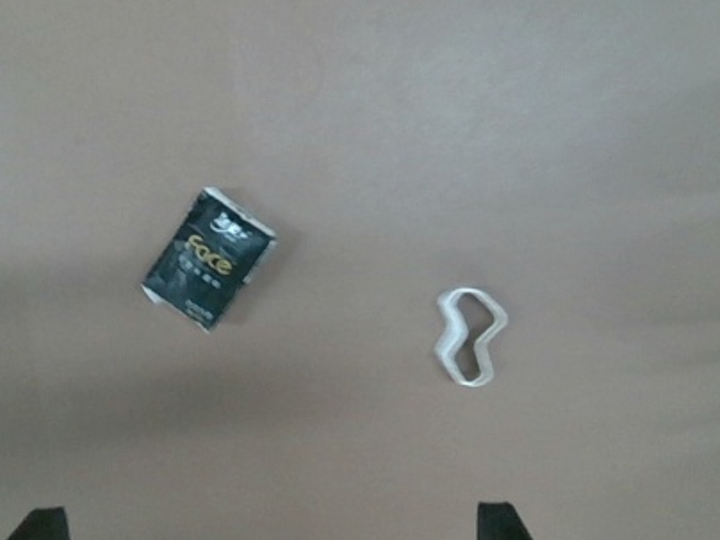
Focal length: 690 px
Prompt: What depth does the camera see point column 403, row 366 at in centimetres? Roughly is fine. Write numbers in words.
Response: Forty-six centimetres

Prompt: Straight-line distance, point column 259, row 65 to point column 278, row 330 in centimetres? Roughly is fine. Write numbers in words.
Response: Seventeen centimetres

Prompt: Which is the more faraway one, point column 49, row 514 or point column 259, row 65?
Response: Point column 259, row 65

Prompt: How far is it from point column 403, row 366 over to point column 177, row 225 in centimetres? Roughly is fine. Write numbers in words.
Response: Seventeen centimetres

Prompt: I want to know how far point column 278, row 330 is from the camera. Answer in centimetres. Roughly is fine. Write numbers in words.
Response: Forty-five centimetres

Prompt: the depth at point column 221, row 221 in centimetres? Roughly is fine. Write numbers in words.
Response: Forty-three centimetres

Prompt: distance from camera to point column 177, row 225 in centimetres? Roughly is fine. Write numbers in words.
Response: Forty-four centimetres

